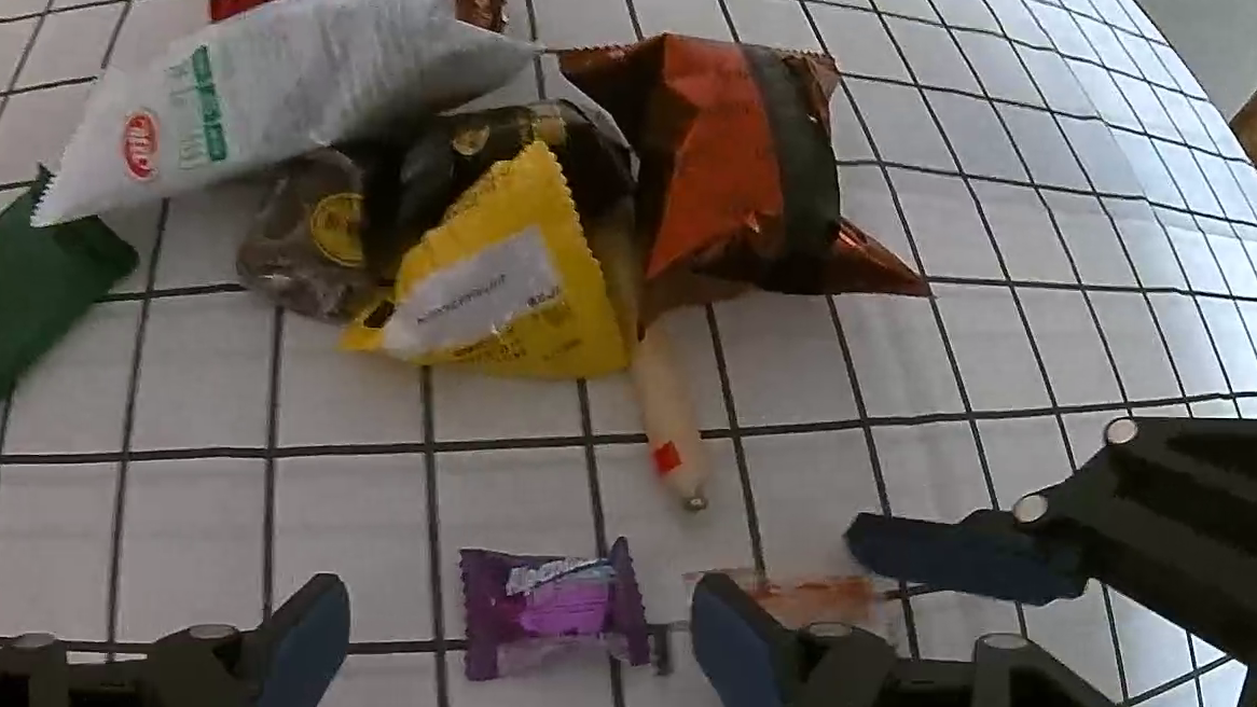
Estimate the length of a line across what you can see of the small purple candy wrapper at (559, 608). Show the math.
Actual size ≈ 3.9 cm
Opposite edges: (466, 615), (641, 603)
Size in pixels = sqrt((641 - 466)^2 + (615 - 603)^2) = 175 px
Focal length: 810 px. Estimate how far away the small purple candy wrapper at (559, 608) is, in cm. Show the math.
Depth = focal length * actual size / size in pixels = 810 * 3.9 / 175 = 18.1 cm
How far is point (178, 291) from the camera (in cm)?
20.3
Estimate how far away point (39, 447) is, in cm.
17.9
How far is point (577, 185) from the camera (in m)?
0.18
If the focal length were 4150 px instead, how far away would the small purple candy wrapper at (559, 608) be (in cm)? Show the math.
Depth = focal length * actual size / size in pixels = 4150 * 3.9 / 175 = 92.5 cm
